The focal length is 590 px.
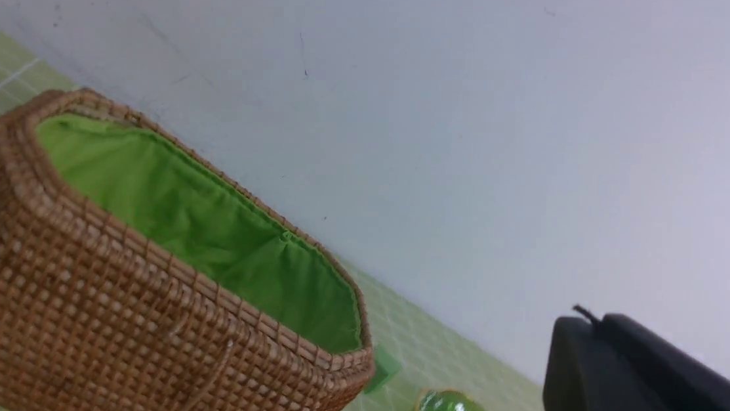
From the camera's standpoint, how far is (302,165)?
0.752m

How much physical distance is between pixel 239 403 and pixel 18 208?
0.155 metres

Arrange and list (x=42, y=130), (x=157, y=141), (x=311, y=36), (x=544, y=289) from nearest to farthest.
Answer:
(x=42, y=130) < (x=157, y=141) < (x=311, y=36) < (x=544, y=289)

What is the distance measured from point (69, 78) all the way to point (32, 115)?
42.9cm

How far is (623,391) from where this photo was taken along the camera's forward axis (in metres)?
0.089

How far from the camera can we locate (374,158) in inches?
29.20

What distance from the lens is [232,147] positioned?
74.1cm

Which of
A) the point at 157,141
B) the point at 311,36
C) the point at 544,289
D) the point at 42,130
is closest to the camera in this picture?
the point at 42,130

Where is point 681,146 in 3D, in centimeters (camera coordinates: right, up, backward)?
(38.7, 7.3, -73.0)

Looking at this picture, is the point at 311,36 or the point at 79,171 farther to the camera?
the point at 311,36

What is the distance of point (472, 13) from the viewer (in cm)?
65.1

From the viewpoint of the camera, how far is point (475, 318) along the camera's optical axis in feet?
2.882

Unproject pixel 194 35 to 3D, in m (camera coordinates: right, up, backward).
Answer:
(-0.194, 0.193, -0.676)

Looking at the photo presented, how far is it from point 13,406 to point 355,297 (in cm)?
23.2

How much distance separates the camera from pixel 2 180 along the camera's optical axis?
289mm

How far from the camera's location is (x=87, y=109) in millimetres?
378

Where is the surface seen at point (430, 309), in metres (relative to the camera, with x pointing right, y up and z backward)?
(0.099, -0.158, -0.897)

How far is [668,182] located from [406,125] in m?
0.341

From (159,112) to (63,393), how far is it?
45.9cm

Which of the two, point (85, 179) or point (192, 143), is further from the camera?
point (192, 143)

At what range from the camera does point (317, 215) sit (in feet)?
2.588

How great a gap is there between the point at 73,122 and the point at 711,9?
650mm

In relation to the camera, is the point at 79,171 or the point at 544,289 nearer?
the point at 79,171
